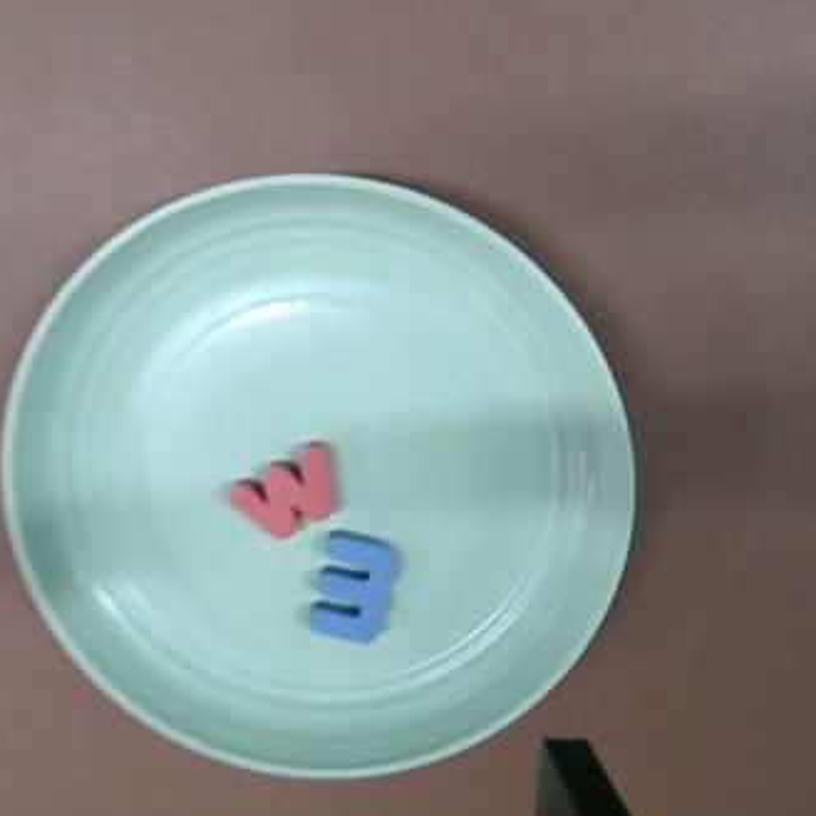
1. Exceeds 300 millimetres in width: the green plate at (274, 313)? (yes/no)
No
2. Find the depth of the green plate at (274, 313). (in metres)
0.312
